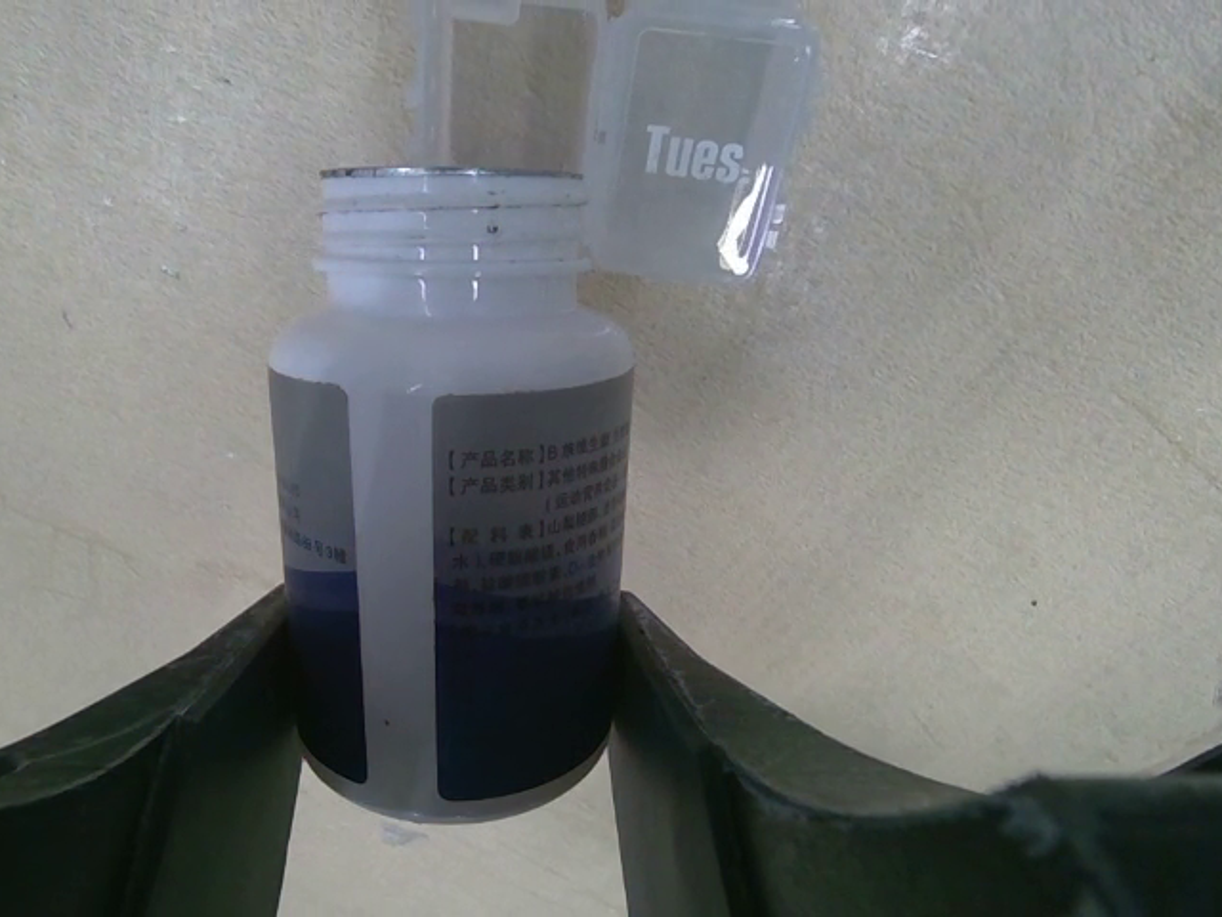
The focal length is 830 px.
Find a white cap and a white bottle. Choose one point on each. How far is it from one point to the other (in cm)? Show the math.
White cap: at (701, 62), depth ≈ 13.4 cm
White bottle: at (453, 381), depth ≈ 8.9 cm
Difference in the image plane ≈ 6.8 cm
Depth difference = 13.4 − 8.9 = 4.5 cm
Straight-line distance = √(difference in the image plane² + depth difference²) = √(6.8² + 4.5²) = 8.2 cm
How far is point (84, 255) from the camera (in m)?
0.17
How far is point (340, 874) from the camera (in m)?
0.33
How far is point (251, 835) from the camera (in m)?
0.10
